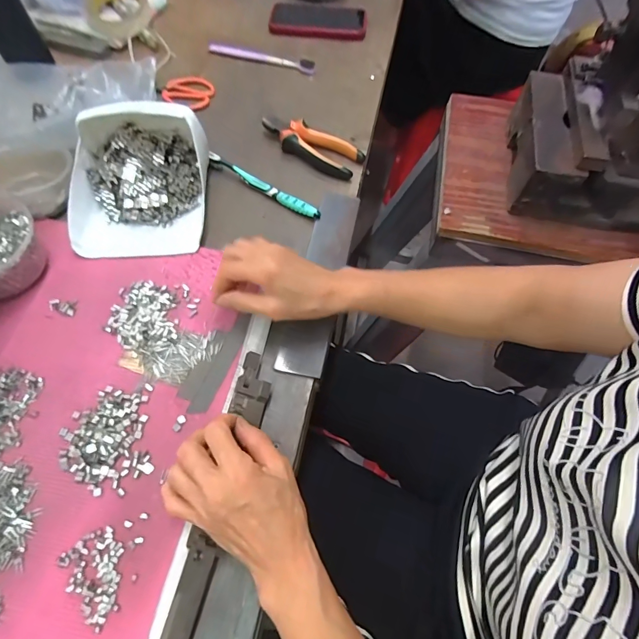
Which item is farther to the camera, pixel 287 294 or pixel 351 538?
pixel 351 538

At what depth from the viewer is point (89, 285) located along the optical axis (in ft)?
1.418

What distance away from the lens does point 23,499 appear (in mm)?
334

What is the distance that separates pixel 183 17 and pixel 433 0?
605 millimetres

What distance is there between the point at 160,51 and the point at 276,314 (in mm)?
558

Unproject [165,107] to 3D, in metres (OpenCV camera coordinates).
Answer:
(-0.176, -0.244, 0.443)

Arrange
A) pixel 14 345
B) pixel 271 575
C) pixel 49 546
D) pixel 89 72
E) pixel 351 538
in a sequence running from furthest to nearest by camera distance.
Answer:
pixel 89 72 > pixel 351 538 > pixel 14 345 > pixel 49 546 > pixel 271 575

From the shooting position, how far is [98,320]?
414 millimetres

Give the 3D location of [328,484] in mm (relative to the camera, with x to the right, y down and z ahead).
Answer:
(13, 234, 548)

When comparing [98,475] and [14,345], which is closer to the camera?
[98,475]

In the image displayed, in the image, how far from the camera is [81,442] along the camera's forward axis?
35.1cm

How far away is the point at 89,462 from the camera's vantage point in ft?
1.135

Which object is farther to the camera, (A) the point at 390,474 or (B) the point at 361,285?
(A) the point at 390,474

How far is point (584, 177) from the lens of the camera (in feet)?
1.567

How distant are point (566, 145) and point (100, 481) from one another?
0.640 m

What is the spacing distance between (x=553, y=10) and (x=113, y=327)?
3.772 feet

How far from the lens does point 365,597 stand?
18.76 inches

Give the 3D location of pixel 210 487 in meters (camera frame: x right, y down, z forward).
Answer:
(-0.082, 0.126, 0.290)

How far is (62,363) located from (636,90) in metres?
0.695

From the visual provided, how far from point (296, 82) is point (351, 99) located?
9.1 centimetres

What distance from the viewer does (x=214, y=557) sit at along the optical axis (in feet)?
1.018

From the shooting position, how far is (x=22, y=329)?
1.331 feet

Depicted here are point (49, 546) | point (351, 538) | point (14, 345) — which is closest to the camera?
point (49, 546)
